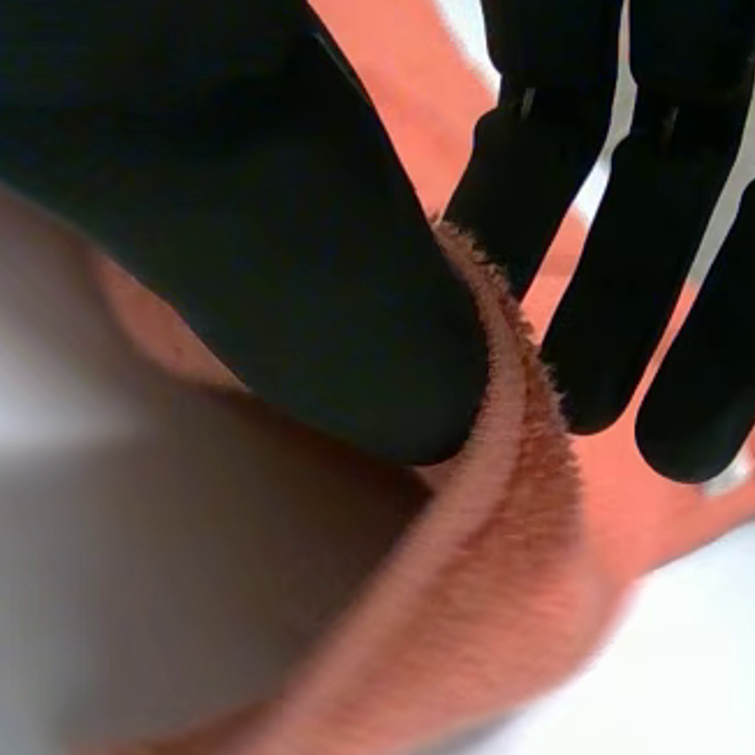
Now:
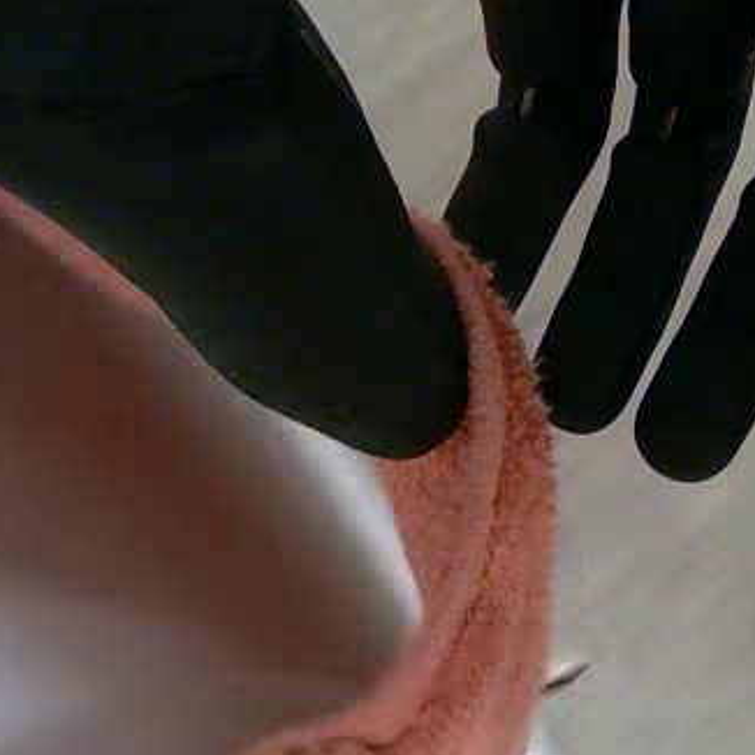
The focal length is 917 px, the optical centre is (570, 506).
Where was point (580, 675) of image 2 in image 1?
out of view
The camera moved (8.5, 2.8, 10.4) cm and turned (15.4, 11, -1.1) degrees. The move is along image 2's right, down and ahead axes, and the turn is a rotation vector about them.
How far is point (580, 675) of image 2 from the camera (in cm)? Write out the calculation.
Match in image 1: out of view, so can't triangulate
Estimated depth ~ 53.0 cm
